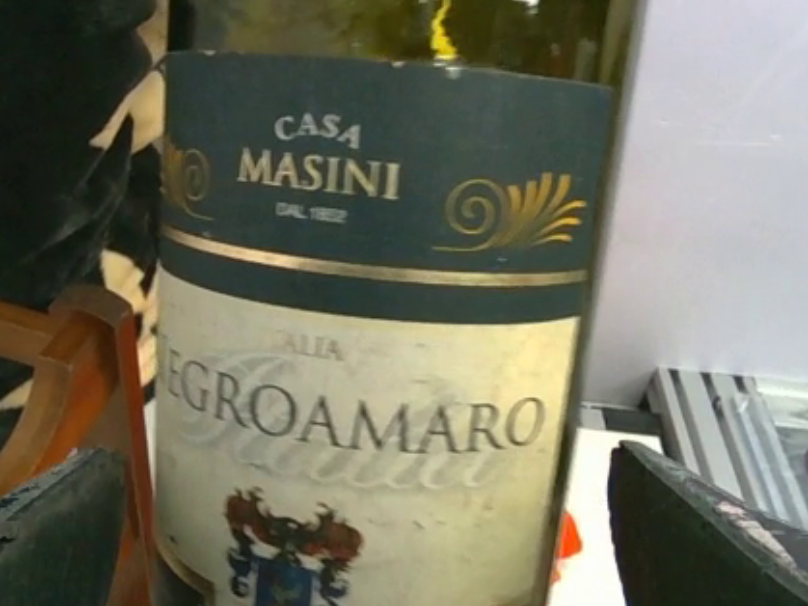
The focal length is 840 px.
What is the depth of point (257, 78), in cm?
9.9
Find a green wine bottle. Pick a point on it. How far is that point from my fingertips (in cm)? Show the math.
Where the fingertips would meet: at (362, 462), depth ≈ 14.9 cm
Green wine bottle: at (404, 22), depth ≈ 9.7 cm
Ahead = object depth - fingertip depth = 9.7 - 14.9 = -5.2 cm
Right of the fingertips ≈ 0.6 cm
Down from the fingertips ≈ -5.8 cm
Total distance = √(ahead² + right² + down²) = √((-5.2)² + 0.6² + (-5.8)²) = 7.8 cm
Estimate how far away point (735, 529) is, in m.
0.100
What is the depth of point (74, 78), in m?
0.356
